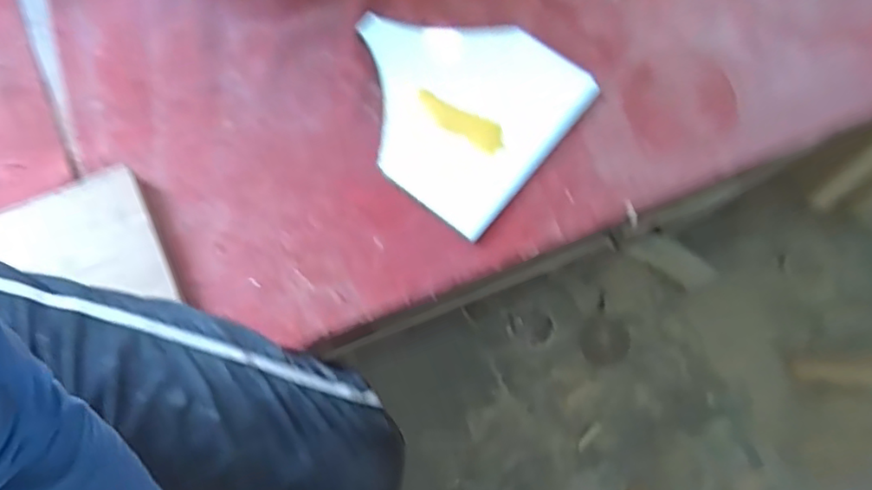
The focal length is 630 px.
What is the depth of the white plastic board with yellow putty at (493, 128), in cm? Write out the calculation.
Endpoints: (357, 23), (541, 166)
Physical size ≈ 20.7 cm
Size in pixels = √((541 - 357)² + (166 - 23)²) = 233 px
Depth = focal length × physical size / size in pixels = 630 × 20.7 / 233 = 56.0 cm
